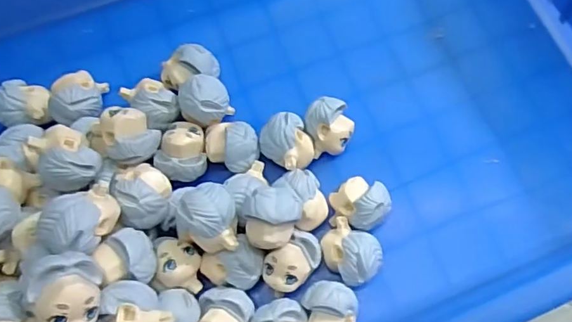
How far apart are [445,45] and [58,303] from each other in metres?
0.217

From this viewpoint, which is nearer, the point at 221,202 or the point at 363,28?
the point at 221,202

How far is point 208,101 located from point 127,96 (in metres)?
0.044

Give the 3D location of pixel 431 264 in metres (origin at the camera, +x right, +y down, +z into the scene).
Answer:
(0.069, 0.049, 0.235)

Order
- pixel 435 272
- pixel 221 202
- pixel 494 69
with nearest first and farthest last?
pixel 221 202 < pixel 435 272 < pixel 494 69

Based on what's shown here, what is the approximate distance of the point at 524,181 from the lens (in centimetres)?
23.9

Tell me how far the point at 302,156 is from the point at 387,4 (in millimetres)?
108

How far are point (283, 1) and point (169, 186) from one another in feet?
0.407

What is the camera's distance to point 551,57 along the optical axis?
25.9cm

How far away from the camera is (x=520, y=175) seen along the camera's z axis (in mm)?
240

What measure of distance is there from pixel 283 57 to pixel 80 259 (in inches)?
5.62

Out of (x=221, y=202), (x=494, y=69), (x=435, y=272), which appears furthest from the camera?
(x=494, y=69)

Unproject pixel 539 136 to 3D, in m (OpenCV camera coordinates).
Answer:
(0.129, -0.012, 0.245)

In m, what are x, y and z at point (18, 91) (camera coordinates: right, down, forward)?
(-0.129, -0.034, 0.252)

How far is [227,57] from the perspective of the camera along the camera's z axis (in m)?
0.271

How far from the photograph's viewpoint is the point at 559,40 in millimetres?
259

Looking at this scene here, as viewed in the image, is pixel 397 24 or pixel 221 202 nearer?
pixel 221 202

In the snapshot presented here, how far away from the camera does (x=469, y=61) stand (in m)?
0.264

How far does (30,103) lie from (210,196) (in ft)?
0.364

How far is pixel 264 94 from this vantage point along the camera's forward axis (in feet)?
0.872

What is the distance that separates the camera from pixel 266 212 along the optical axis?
0.674 feet

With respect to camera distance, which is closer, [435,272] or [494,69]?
[435,272]

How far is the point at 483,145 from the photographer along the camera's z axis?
24.6 centimetres
